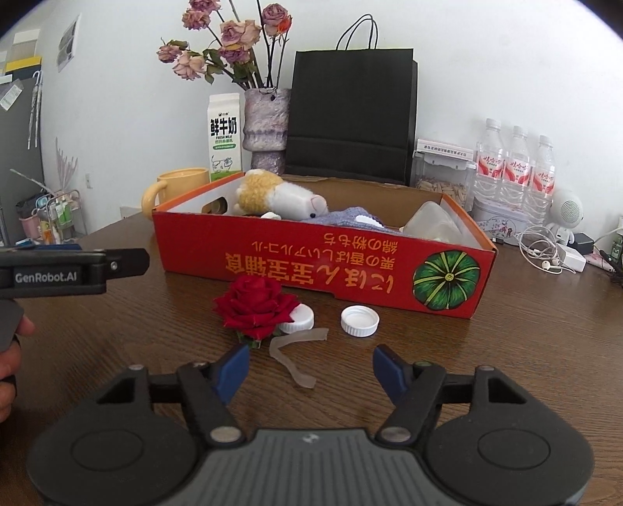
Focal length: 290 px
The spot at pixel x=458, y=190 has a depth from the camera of 45.3 cm.
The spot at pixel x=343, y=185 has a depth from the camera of 42.3 cm.
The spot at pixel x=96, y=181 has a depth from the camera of 115.0 cm.
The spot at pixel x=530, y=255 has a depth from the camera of 39.1 cm.
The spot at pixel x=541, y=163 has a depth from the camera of 40.9 cm.
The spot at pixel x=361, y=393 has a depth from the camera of 17.1 cm.
